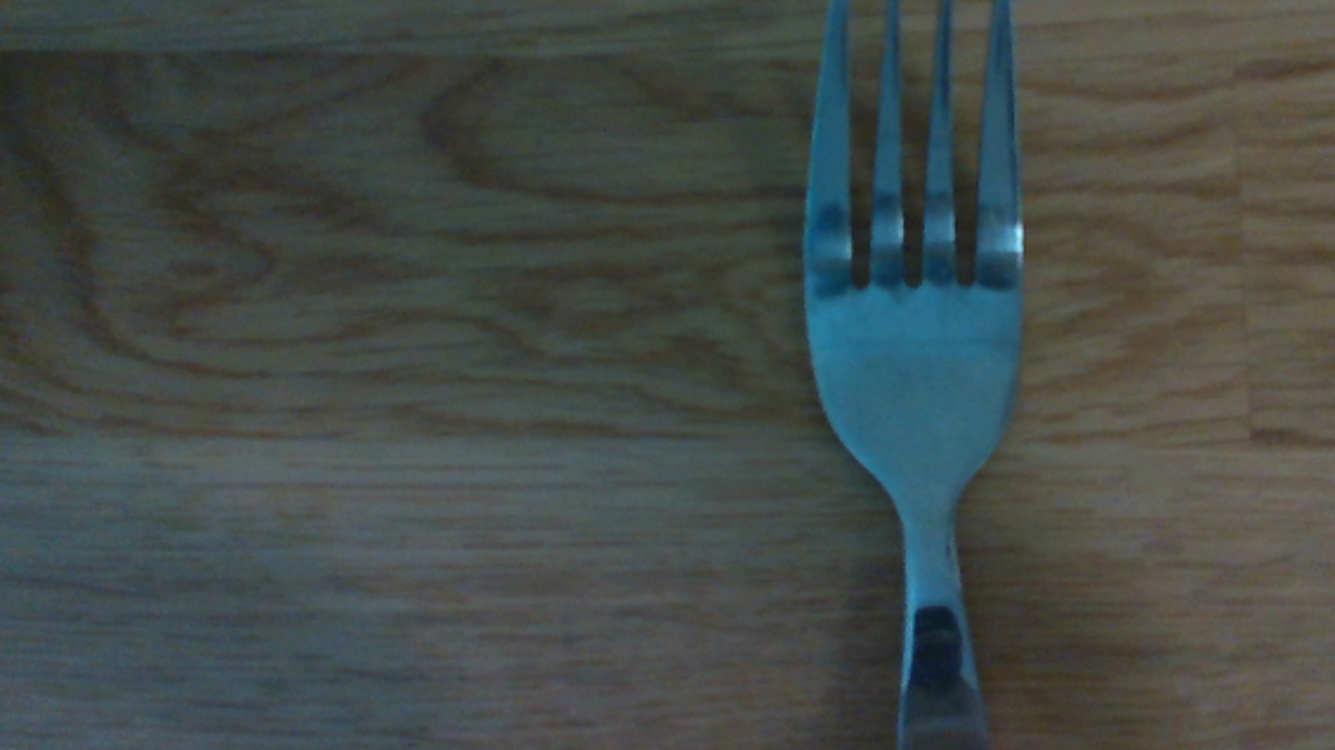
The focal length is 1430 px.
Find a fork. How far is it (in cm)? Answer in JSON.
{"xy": [916, 364], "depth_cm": 17.6}
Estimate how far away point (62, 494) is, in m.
0.181
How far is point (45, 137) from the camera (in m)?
0.189
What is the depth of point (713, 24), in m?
0.190
